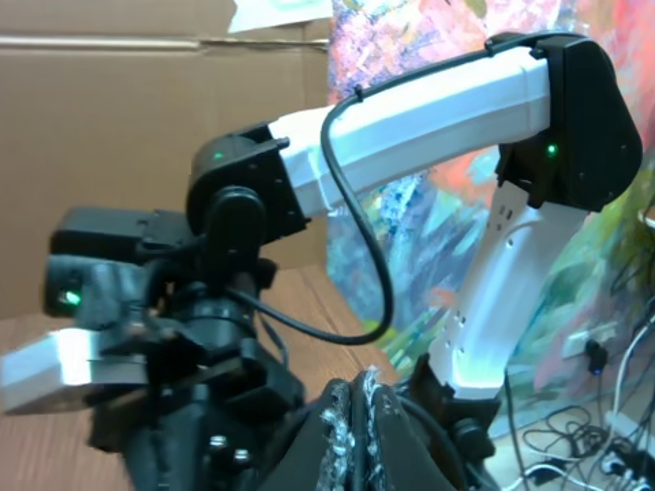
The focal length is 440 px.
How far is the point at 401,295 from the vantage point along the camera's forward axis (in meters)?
1.100

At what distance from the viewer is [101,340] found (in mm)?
192

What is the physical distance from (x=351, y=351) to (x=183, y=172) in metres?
0.418

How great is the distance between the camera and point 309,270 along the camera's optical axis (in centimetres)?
94.3

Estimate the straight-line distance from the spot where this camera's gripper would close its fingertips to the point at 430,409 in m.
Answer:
0.346

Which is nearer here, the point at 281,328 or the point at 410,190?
the point at 281,328

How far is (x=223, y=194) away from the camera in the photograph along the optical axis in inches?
10.19

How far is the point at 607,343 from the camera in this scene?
60.24 inches

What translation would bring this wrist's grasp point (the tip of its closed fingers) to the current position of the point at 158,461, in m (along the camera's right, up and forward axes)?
(-0.086, -0.068, 0.120)

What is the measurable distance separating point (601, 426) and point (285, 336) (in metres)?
1.430

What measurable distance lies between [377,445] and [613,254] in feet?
5.093

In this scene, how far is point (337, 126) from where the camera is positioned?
0.920 ft

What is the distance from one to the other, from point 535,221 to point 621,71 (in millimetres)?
992

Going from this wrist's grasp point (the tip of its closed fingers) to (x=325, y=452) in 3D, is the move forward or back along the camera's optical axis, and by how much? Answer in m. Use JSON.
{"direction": "back", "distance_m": 0.031}

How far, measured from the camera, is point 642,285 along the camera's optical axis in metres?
1.450

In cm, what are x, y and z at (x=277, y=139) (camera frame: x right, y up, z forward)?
(-3.0, 6.5, 27.5)

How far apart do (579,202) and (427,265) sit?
0.782 meters

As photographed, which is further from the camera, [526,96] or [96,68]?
[96,68]

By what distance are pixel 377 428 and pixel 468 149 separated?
10.31 inches

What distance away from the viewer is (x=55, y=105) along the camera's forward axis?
2.250 feet

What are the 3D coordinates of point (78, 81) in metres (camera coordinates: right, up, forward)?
(-0.363, 0.241, 0.680)

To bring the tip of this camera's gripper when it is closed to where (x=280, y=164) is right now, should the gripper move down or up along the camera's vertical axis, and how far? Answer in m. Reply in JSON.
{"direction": "up", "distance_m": 0.082}

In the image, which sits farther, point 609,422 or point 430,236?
point 609,422

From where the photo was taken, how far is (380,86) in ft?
0.973

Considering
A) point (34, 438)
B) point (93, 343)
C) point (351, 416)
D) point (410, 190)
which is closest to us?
point (351, 416)

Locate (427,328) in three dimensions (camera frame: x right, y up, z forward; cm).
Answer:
(27.4, -22.4, 118.6)

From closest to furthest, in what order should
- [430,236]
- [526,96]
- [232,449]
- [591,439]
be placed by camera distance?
[232,449] → [526,96] → [430,236] → [591,439]
